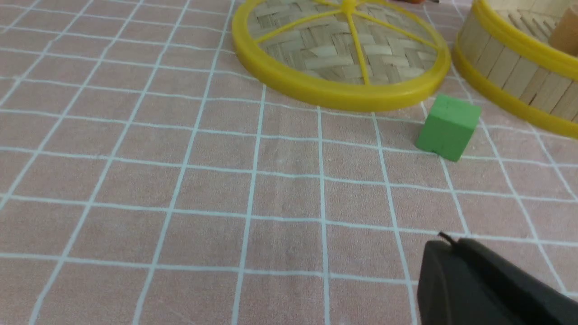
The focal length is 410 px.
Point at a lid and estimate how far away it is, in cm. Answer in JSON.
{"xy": [341, 54], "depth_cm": 37.0}
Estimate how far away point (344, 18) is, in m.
0.399
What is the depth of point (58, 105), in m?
0.314
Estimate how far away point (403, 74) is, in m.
0.370
